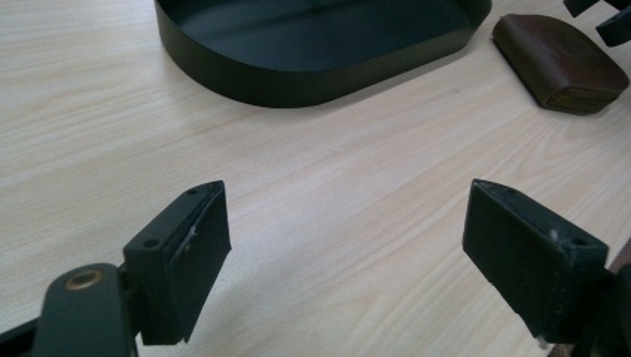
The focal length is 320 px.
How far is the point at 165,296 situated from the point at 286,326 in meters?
0.083

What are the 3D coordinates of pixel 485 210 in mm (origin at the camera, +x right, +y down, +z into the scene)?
(47, 9, 88)

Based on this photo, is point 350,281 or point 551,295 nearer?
point 551,295

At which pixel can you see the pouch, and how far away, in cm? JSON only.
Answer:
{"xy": [560, 63], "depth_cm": 26.0}

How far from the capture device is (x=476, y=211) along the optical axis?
9.2 cm

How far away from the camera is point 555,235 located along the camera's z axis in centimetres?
6.7

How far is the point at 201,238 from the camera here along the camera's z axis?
3.16 inches

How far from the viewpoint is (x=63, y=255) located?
0.131 m

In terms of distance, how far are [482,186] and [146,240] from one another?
0.281 ft

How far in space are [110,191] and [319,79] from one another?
0.403 feet

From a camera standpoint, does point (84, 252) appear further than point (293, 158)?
No

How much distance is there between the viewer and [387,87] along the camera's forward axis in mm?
236

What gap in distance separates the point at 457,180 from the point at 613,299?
5.84 inches

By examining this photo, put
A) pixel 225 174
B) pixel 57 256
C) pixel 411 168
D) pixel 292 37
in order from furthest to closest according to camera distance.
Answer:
pixel 292 37, pixel 411 168, pixel 225 174, pixel 57 256

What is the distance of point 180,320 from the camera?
0.069 meters

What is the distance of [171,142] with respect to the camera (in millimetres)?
170

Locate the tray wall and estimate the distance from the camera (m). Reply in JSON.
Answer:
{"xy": [298, 76], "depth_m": 0.180}

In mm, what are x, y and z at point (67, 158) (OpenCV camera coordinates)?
(-118, -10, 153)

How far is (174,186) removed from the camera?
0.158 metres
